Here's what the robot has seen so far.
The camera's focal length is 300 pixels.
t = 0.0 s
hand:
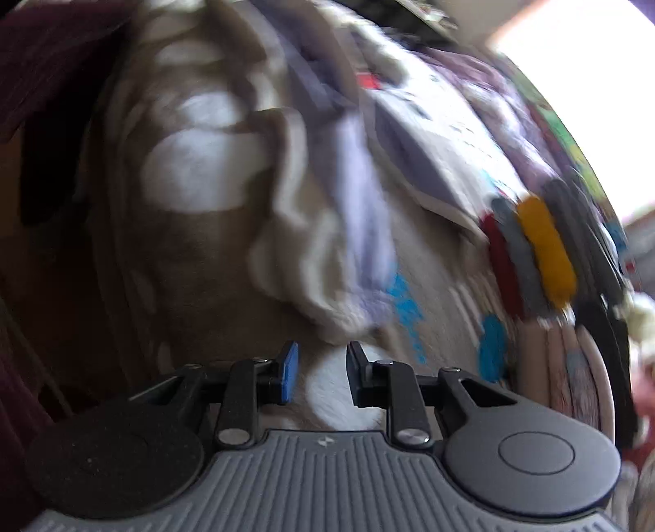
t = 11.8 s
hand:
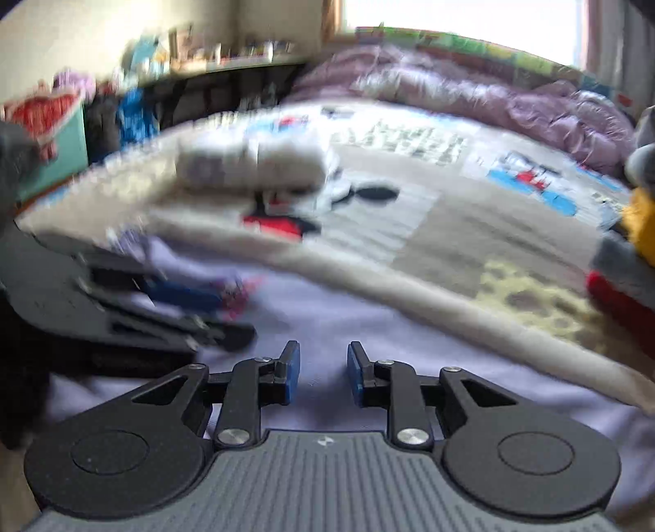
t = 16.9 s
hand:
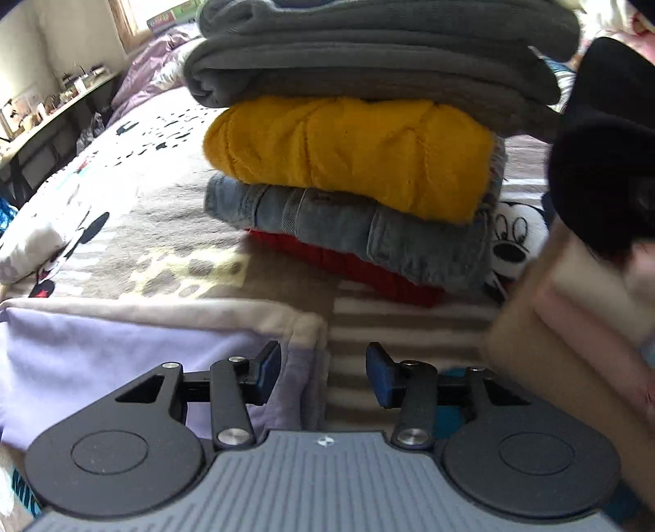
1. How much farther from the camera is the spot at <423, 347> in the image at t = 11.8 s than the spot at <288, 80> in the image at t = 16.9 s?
4.7 centimeters.
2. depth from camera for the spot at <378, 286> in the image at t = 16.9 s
20.2 centimeters.
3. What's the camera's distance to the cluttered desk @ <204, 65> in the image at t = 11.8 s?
97.7 centimeters.
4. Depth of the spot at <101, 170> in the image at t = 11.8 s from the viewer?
52.5 centimeters.
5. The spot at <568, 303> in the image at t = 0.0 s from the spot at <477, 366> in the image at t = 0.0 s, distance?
22.8 centimeters.
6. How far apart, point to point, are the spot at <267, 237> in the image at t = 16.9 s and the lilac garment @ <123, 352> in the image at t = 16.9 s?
15.9 centimeters.
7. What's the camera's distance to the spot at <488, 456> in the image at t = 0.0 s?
4.6 centimeters.
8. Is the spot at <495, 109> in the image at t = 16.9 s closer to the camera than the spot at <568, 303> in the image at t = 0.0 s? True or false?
True.
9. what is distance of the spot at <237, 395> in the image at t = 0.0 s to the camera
7.2 centimeters.
